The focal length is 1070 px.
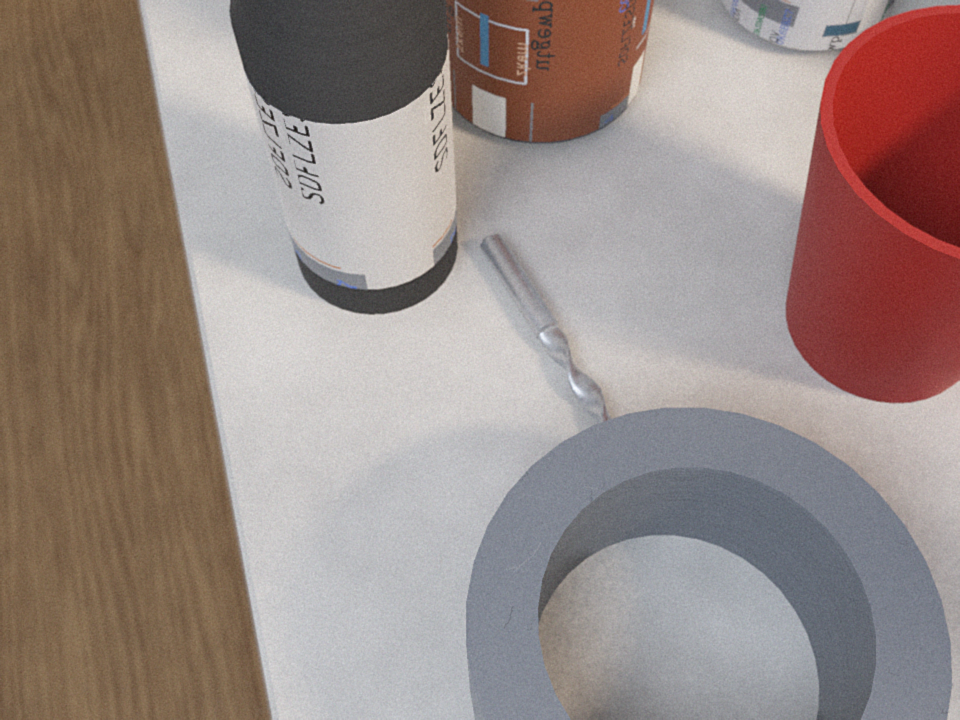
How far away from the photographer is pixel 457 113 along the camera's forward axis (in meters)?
0.380

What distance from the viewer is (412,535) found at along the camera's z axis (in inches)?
11.91

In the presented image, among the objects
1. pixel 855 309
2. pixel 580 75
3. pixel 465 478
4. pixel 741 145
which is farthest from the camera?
pixel 741 145

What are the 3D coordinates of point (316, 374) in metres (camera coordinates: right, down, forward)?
(-0.050, 0.004, 0.328)

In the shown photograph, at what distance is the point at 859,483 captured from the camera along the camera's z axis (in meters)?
0.257

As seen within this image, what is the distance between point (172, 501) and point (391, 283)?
3.125ft

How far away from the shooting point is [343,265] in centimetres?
31.6

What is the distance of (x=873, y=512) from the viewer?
0.832 feet

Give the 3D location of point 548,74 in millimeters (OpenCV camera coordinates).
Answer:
(22, -91, 338)

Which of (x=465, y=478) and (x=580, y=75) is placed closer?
(x=465, y=478)

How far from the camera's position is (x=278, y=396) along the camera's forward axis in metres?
0.325

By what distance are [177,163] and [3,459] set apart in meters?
0.986

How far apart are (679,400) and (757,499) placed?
0.062 meters

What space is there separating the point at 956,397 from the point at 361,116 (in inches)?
7.75

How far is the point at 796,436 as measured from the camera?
0.264m

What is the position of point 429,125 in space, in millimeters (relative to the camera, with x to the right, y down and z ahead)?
(-13, -61, 278)

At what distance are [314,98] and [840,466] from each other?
0.155m

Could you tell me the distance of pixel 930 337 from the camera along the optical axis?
0.276m

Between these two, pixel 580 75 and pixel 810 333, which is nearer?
pixel 810 333

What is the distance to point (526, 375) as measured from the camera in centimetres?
32.7

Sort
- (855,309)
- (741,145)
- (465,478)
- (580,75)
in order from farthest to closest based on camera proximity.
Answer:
(741,145) → (580,75) → (465,478) → (855,309)

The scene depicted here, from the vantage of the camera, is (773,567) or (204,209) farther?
(204,209)

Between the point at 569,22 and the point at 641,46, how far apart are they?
43mm
